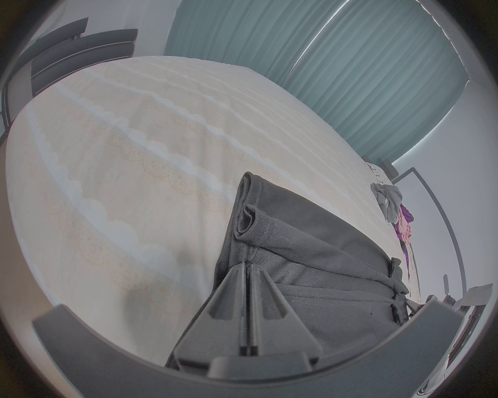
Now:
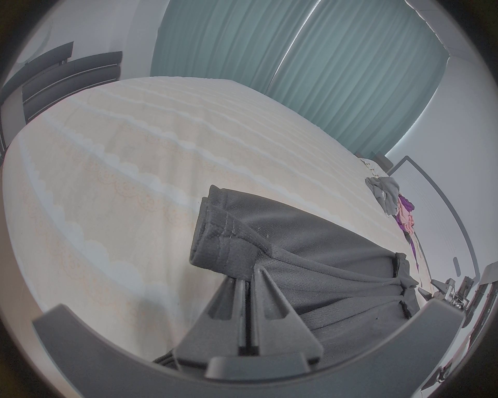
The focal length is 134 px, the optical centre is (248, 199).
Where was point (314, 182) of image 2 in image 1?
[327, 182]
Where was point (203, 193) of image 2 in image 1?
[235, 181]
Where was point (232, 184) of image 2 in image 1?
[260, 175]
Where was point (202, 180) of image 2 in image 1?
[232, 167]
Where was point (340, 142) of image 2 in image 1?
[350, 144]
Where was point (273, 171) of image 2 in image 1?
[294, 166]
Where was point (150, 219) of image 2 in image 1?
[183, 202]
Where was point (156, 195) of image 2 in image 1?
[189, 178]
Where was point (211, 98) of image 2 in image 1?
[232, 85]
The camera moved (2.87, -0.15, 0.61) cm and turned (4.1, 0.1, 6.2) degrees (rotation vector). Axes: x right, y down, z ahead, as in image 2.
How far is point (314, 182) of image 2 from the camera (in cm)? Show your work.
Same point in image 1: (327, 182)
Lens distortion: too large to triangulate
Depth ≈ 23.8 cm
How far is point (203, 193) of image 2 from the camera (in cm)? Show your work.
Same point in image 1: (235, 181)
Lens distortion: small
Corrected for the turn = (235, 181) rotated by (-4.1, -0.1, -6.2) degrees = (234, 192)
Shift in x = 234 − 203 = 31 px
Pixels from centre = 234 − 248 = -14 px
Depth = (focal length × move right − pixels from centre × move ahead) ÷ shift = (134 × 2.87 − (-14) × 0.61) ÷ 31 = (384.58 − (-8.54)) ÷ 31 = 393.12 ÷ 31 = 12.7 cm
